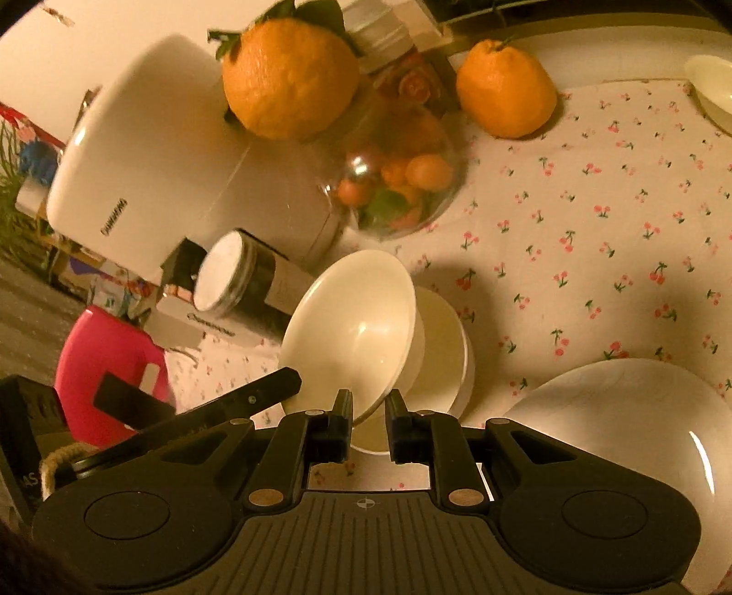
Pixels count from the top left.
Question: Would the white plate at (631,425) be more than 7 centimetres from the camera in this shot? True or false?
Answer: true

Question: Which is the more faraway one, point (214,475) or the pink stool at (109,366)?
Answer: the pink stool at (109,366)

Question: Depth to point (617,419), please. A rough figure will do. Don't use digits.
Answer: fifteen centimetres

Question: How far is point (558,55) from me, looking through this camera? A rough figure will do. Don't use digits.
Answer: twenty-four centimetres

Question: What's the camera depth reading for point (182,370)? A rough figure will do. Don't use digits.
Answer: fifty-six centimetres

